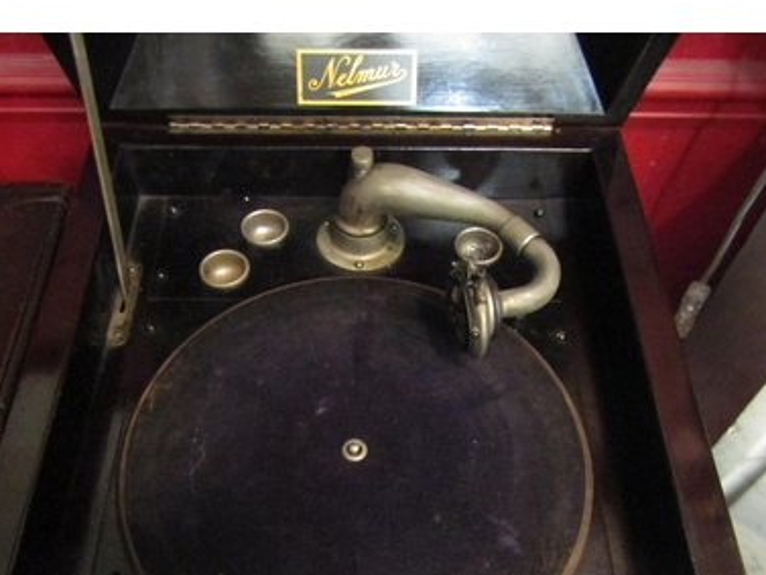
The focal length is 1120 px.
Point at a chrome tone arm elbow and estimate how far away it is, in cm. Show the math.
Position in the image: (445, 202)
Edges: (342, 192), (549, 299)
Span in pixels = √((549 − 342)² + (299 − 192)²) = 233 px
True span ≈ 16.7 cm
Distance from the camera = focal length × true span ÷ span in pixels = 1120 × 16.7 ÷ 233 = 80.3 cm
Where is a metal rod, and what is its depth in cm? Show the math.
Position in the image: (102, 163)
Edges: (76, 35), (126, 301)
Span in pixels = √((126 − 76)² + (301 − 35)²) = 271 px
True span ≈ 18.1 cm
Distance from the camera = focal length × true span ÷ span in pixels = 1120 × 18.1 ÷ 271 = 74.8 cm
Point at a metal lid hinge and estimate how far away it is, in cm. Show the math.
Position in the image: (356, 124)
Edges: (169, 124), (551, 129)
Span in pixels = √((551 − 169)² + (129 − 124)²) = 382 px
True span ≈ 28.9 cm
Distance from the camera = focal length × true span ÷ span in pixels = 1120 × 28.9 ÷ 382 = 84.7 cm
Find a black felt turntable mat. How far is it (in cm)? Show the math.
Position in the image: (336, 519)
Edges: (120, 470), (588, 515)
Span in pixels = √((588 − 120)² + (515 − 470)²) = 470 px
True span ≈ 30.7 cm
Distance from the camera = focal length × true span ÷ span in pixels = 1120 × 30.7 ÷ 470 = 73.2 cm
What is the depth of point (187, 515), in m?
0.725
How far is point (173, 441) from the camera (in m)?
0.756
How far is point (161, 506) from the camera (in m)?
0.729
